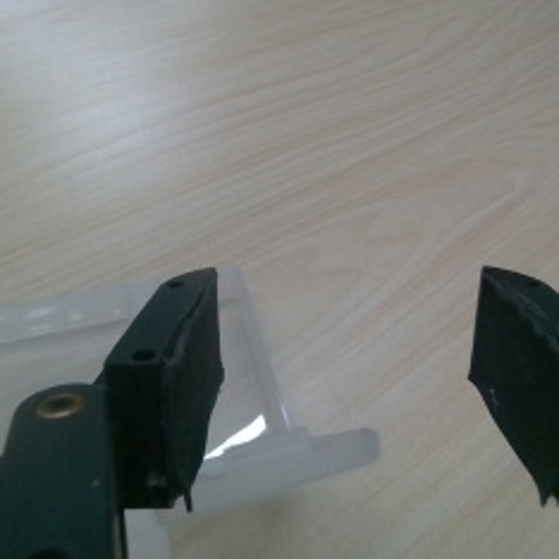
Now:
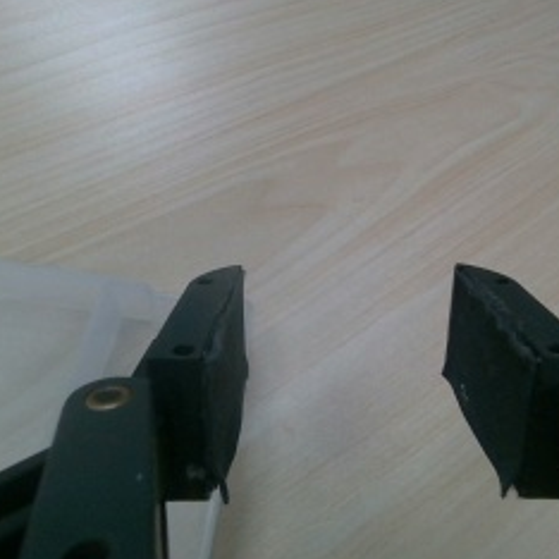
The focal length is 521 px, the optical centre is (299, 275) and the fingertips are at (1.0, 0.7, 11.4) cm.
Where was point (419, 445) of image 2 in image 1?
[456, 471]
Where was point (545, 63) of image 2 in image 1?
[531, 141]
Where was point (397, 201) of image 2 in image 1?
[421, 265]
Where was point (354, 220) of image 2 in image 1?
[387, 283]
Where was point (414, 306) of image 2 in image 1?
[444, 355]
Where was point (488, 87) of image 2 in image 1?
[486, 163]
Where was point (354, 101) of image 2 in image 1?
[377, 177]
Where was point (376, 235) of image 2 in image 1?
[406, 295]
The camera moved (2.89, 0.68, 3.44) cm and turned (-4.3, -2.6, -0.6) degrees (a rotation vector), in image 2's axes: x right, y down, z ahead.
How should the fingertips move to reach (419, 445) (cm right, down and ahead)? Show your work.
Same point in image 1: (456, 471)
Lens distortion: small
Corrected for the turn = (456, 471) rotated by (4.3, 2.6, 0.6) degrees = (476, 432)
Parallax in x = 476 - 419 = 57 px
Pixels from centre = 476 - 299 = 177 px
Depth = (focal length × move right - pixels from centre × move ahead) / parallax = (521 × 2.89 - 177 × 3.44) / 57 = (1505.69 - 608.88) / 57 = 896.81 / 57 = 15.7 cm
Right of the camera = (x - centre x) × depth / focal length = (419 - 299) × 15.7 / 521 = 3.6 cm
Down from the camera = (y - centre y) × depth / focal length = (445 - 275) × 15.7 / 521 = 5.1 cm
From the fingertips = (right, down, depth) - fingertips = (3.6, 5.1, 15.7) - (1.0, 0.7, 11.4) = (2.6, 4.4, 4.3) cm
Between the fingers? no
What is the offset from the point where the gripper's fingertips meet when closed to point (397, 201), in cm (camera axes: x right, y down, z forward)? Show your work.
Same point in image 1: (421, 265)
Lens distortion: small
Corrected for the turn = (421, 265) rotated by (4.3, 2.6, 0.6) degrees = (447, 227)
Parallax in x = 447 - 397 = 50 px
Pixels from centre = 447 - 299 = 148 px
Depth = (focal length × move right - pixels from centre × move ahead) / parallax = (521 × 2.89 - 148 × 3.44) / 50 = (1505.69 - 509.12) / 50 = 996.57 / 50 = 19.9 cm
Right of the camera = (x - centre x) × depth / focal length = (397 - 299) × 19.9 / 521 = 3.7 cm
Down from the camera = (y - centre y) × depth / focal length = (201 - 275) × 19.9 / 521 = -2.8 cm
From the fingertips = (right, down, depth) - fingertips = (3.7, -2.8, 19.9) - (1.0, 0.7, 11.4) = (2.7, -3.5, 8.5) cm
Between the fingers? no
